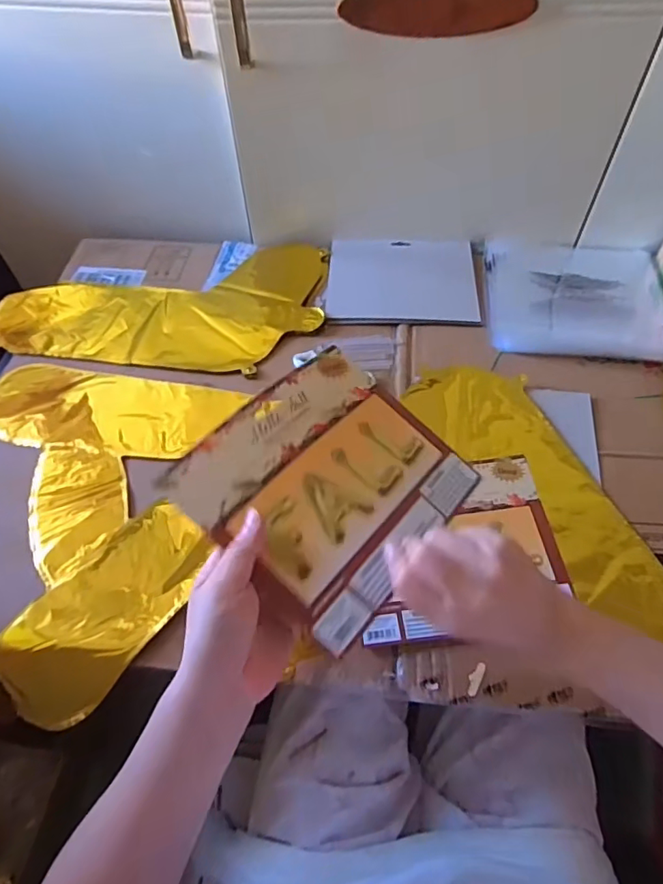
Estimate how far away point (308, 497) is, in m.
0.37
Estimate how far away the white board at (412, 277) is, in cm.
70.4
